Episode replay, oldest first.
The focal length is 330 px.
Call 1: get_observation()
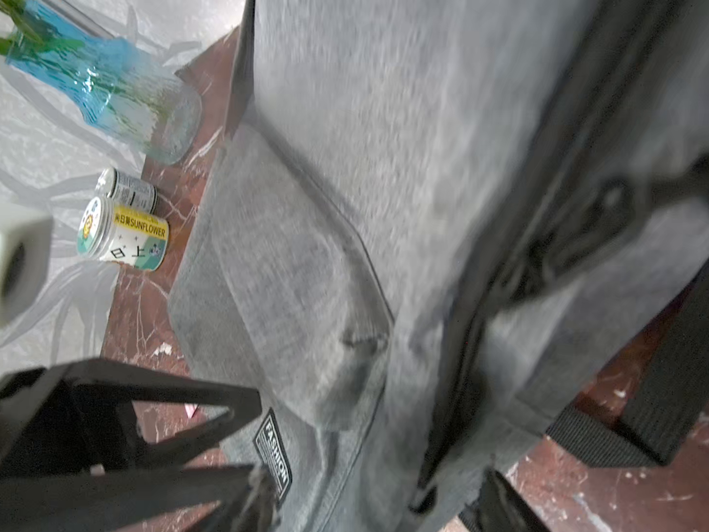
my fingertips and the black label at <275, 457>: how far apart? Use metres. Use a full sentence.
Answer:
The separation between the fingertips and the black label at <275, 457> measures 0.130 m.
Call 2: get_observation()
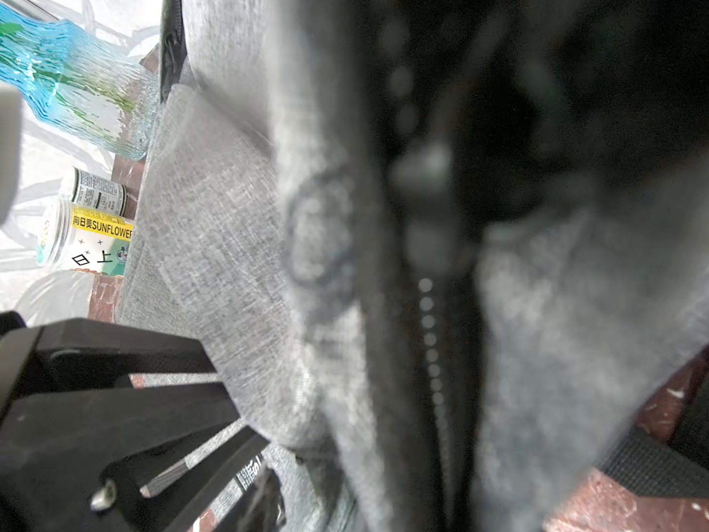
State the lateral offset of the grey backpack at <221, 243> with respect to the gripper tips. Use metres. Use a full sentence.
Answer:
The arm's lateral step to align the jaws with the grey backpack at <221, 243> is 0.057 m to the left.
